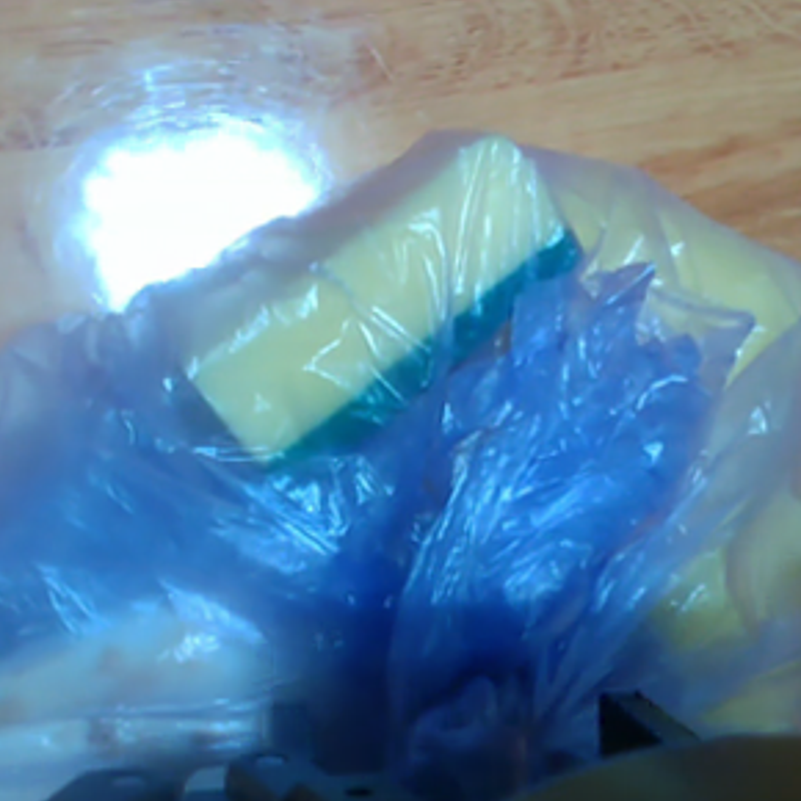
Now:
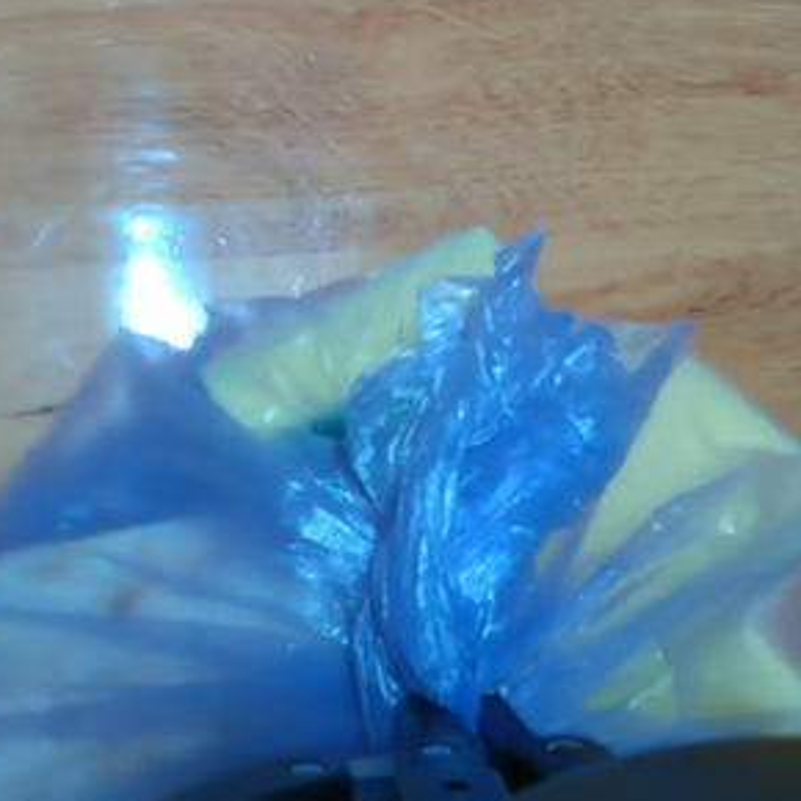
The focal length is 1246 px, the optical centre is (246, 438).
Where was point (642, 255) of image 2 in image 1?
[775, 91]
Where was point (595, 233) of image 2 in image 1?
[699, 61]
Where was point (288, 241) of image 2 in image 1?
[219, 106]
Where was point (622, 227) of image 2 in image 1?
[742, 49]
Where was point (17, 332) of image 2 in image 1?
out of view
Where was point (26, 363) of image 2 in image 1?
out of view
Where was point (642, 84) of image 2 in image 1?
out of view
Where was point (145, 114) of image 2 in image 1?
out of view
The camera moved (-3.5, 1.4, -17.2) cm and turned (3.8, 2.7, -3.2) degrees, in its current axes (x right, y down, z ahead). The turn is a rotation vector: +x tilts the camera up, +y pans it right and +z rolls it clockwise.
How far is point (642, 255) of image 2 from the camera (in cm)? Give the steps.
Match in image 1: (775, 91)
Lens distortion: small
Corrected for the turn = (775, 91) rotated by (-3.8, -2.7, 3.2) degrees = (715, 211)
Disparity in x = 715 - 642 = 73 px
Pixels from centre = 715 - 246 = 469 px
Depth = (focal length * move right - pixels from centre * move ahead) / disparity = (1246 * (-3.5) - 469 * (-17.2)) / 73 = (-4361 - (-8066.8)) / 73 = 3705.8 / 73 = 50.8 cm
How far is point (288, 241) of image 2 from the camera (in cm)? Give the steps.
Match in image 1: (219, 106)
Lens distortion: small
Corrected for the turn = (219, 106) rotated by (-3.8, -2.7, 3.2) degrees = (177, 190)
Disparity in x = 177 - 288 = -111 px
Pixels from centre = 177 - 246 = -69 px
Depth = (focal length * move right - pixels from centre * move ahead) / disparity = (1246 * (-3.5) - (-69) * (-17.2)) / (-111) = (-4361 - 1186.8) / (-111) = -5547.8 / (-111) = 50.0 cm
